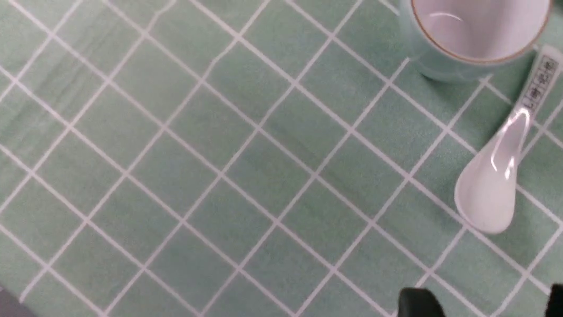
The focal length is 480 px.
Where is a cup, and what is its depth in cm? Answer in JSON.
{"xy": [467, 36], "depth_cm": 31.7}
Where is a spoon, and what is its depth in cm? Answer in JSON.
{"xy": [486, 181], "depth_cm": 29.8}
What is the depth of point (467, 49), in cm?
31.7
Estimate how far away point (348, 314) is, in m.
0.309
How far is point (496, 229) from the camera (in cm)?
28.3
